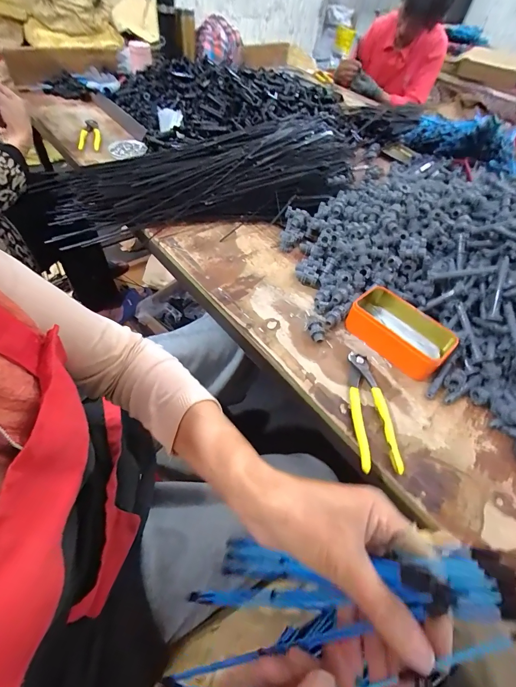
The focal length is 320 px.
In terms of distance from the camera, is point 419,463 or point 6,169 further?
point 6,169

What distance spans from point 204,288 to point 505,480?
0.48m

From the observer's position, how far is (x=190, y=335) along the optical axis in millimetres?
557

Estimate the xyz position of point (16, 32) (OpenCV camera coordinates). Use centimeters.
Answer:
(-121.6, -156.7, 160.2)

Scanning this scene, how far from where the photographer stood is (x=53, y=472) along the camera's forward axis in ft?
0.77

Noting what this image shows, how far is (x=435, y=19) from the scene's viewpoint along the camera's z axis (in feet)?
4.47

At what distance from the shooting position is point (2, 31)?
161.8cm

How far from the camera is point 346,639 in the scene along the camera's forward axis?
0.676 feet

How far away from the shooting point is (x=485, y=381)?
17.49 inches

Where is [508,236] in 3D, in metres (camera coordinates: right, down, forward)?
(0.387, -0.166, 0.493)

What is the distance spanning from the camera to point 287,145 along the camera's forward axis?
0.73m

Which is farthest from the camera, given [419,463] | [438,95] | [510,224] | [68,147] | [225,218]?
[438,95]

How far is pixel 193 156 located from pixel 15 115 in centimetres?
41.3

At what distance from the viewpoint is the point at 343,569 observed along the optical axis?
0.19 meters

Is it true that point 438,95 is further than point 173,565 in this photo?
Yes

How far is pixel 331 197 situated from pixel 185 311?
0.76 meters

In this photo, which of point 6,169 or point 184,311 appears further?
point 184,311

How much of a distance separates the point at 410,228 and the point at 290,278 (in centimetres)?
22.4

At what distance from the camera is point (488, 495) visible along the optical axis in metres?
0.36

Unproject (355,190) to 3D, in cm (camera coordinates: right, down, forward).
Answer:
(20.7, -32.6, 67.8)

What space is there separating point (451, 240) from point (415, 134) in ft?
2.17

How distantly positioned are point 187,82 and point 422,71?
1.26 meters

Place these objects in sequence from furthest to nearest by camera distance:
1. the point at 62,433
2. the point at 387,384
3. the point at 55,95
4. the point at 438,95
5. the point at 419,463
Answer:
the point at 438,95 > the point at 55,95 > the point at 387,384 > the point at 419,463 > the point at 62,433
